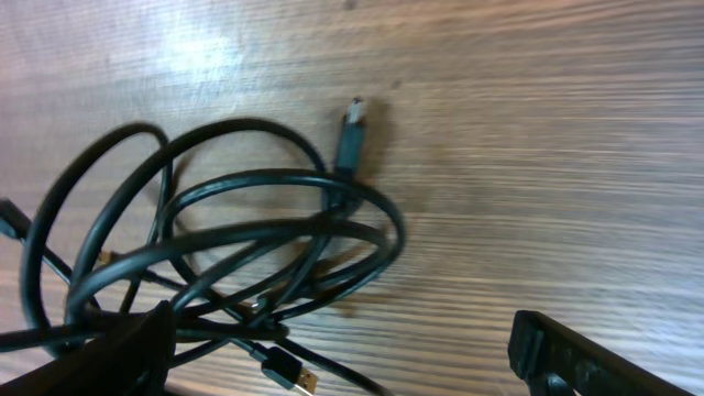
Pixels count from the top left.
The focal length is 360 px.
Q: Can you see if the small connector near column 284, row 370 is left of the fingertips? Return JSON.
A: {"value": true}
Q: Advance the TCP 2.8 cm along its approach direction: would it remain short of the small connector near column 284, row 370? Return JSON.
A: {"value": true}
